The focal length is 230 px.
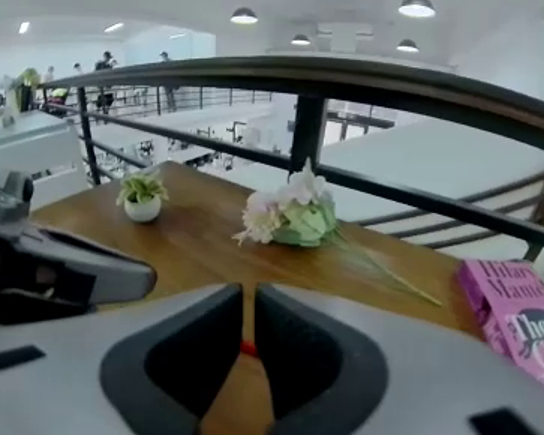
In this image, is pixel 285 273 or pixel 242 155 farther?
pixel 242 155

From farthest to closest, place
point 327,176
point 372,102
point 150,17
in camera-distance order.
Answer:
point 150,17 > point 327,176 > point 372,102

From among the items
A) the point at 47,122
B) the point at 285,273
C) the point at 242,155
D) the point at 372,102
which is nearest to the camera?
the point at 285,273

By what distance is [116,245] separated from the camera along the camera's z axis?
30.1 centimetres

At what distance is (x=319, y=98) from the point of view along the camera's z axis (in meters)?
0.400

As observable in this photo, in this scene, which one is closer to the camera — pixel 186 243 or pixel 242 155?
pixel 186 243

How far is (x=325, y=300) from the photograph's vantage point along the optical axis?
0.091m

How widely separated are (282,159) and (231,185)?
5.30 inches

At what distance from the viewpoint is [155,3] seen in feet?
8.225

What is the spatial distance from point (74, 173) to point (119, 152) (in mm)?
469

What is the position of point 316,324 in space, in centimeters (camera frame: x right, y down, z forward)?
(1.5, 3.5, 7.2)

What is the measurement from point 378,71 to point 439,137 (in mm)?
1543

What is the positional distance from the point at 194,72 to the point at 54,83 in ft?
5.143

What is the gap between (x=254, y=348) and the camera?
213 millimetres

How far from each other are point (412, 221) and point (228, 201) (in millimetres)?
1768

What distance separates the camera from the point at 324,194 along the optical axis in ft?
1.145

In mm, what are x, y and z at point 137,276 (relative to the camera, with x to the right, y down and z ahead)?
(-93, 45, 143)

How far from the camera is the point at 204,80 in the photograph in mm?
485

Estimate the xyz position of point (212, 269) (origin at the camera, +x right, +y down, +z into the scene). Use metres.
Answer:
(-0.079, 0.071, 0.299)

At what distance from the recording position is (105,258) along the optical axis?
5.11 inches

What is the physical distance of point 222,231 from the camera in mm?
367

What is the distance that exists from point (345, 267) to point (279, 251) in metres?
0.099

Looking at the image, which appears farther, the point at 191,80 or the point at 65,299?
the point at 191,80
